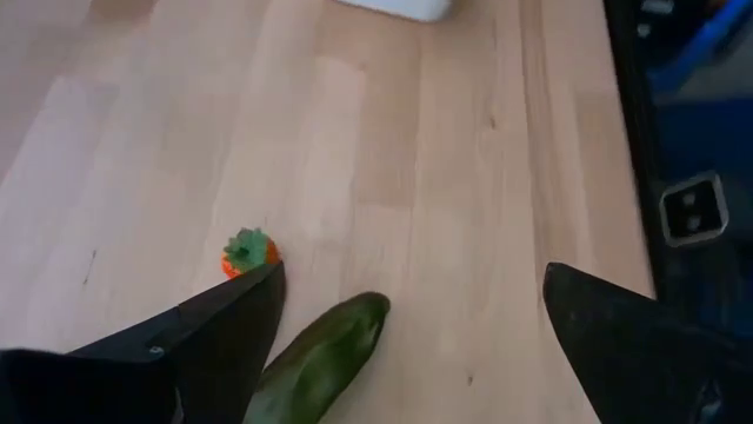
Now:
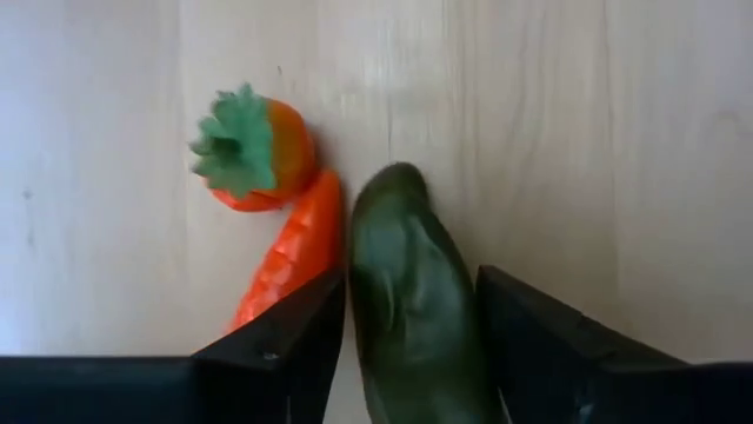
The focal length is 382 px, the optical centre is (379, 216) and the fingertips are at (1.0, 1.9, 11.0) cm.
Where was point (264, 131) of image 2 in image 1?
[262, 248]
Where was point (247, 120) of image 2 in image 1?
[254, 242]
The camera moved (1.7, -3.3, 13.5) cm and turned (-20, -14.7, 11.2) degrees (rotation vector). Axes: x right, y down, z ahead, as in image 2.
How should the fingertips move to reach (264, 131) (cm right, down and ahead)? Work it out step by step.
In image 1: (262, 248)
Lens distortion: small
Corrected for the turn = (262, 248) rotated by (20, 14.7, -11.2) degrees = (357, 126)
Parallax in x = 357 - 264 = 93 px
Pixels from centre = 357 - 379 = -22 px
Depth = (focal length * move right - pixels from centre * move ahead) / parallax = (382 * 1.7 - (-22) * 13.5) / 93 = (649.4 - (-297)) / 93 = 946.4 / 93 = 10.2 cm
Right of the camera = (x - centre x) * depth / focal length = (264 - 379) * 10.2 / 382 = -3.1 cm
Down from the camera = (y - centre y) * depth / focal length = (131 - 216) * 10.2 / 382 = -2.3 cm
Offset = (right, down, depth) - fingertips = (-3.1, -2.3, 10.2) - (1.0, 1.9, 11.0) = (-4.1, -4.2, -0.8) cm
If I closed now, would that point be between the fingertips? no
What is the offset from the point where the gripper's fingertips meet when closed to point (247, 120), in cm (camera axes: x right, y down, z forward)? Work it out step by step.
In image 1: (254, 242)
Lens distortion: small
Corrected for the turn = (254, 242) rotated by (20, 14.7, -11.2) degrees = (349, 122)
Parallax in x = 349 - 247 = 102 px
Pixels from centre = 349 - 379 = -30 px
Depth = (focal length * move right - pixels from centre * move ahead) / parallax = (382 * 1.7 - (-30) * 13.5) / 102 = (649.4 - (-405)) / 102 = 1054.4 / 102 = 10.3 cm
Right of the camera = (x - centre x) * depth / focal length = (247 - 379) * 10.3 / 382 = -3.6 cm
Down from the camera = (y - centre y) * depth / focal length = (120 - 216) * 10.3 / 382 = -2.6 cm
Offset = (right, down, depth) - fingertips = (-3.6, -2.6, 10.3) - (1.0, 1.9, 11.0) = (-4.6, -4.5, -0.7) cm
If I closed now, would that point be between the fingertips? no
